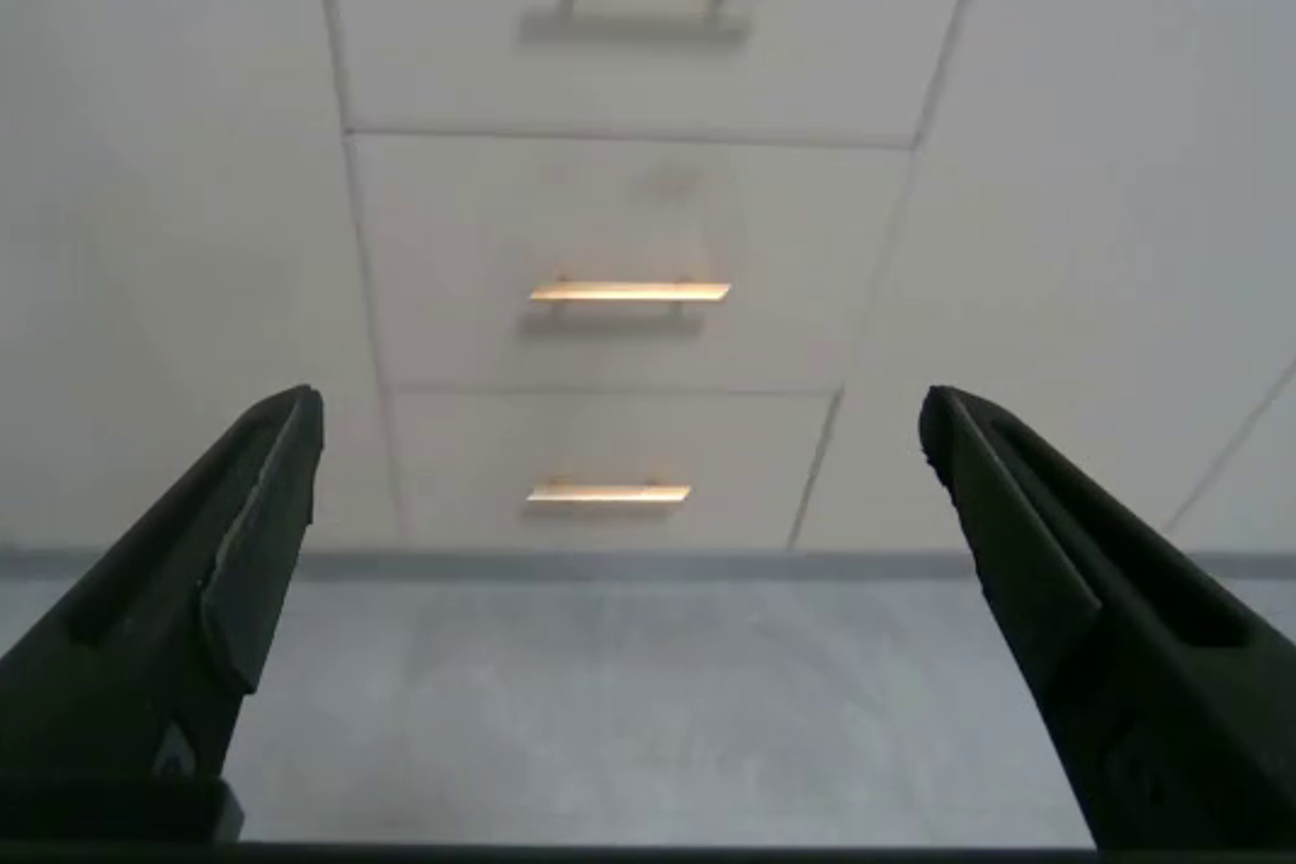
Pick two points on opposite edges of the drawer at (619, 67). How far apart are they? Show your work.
True size: about 40.3 cm
Opposite edges: (348, 67), (933, 67)
Apparent size = 933 - 348 = 585 px
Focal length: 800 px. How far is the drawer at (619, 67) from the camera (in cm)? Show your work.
Depth = focal length * true size / apparent size = 800 * 40.3 / 585 = 55.1 cm
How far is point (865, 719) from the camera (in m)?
0.761
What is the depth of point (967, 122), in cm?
58.0
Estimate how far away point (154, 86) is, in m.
0.537
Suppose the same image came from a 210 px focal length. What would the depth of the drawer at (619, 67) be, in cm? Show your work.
Depth = focal length * true size / apparent size = 210 * 40.3 / 585 = 14.5 cm
